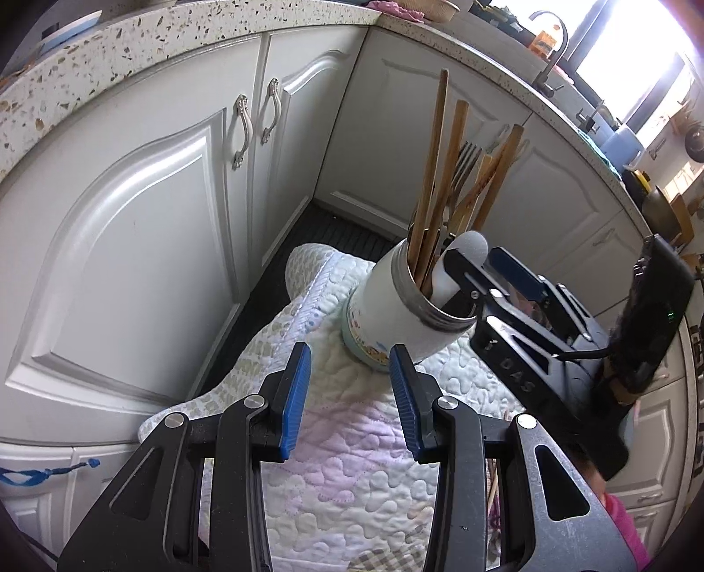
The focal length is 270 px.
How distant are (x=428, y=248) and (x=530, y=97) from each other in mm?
595

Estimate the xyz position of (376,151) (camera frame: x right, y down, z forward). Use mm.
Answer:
(86, -407, 735)

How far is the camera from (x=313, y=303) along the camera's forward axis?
288 mm

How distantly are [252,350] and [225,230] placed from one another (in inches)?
8.30

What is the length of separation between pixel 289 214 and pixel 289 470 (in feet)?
2.278

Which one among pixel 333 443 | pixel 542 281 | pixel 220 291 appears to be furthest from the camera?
pixel 220 291

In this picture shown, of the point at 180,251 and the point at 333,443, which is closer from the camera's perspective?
the point at 333,443

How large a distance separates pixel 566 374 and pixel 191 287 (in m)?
0.423

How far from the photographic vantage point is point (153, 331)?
0.910ft

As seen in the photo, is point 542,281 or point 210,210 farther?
point 210,210

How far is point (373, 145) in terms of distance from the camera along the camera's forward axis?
2.365 feet

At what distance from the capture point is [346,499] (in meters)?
0.199

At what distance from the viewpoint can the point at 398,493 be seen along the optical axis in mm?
213

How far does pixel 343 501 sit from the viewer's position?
7.78 inches

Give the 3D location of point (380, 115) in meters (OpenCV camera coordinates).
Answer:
(0.088, -0.473, 0.631)

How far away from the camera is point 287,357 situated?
0.829 feet

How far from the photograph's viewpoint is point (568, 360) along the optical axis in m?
0.107

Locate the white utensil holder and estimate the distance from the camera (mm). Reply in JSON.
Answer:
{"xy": [397, 308], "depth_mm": 191}
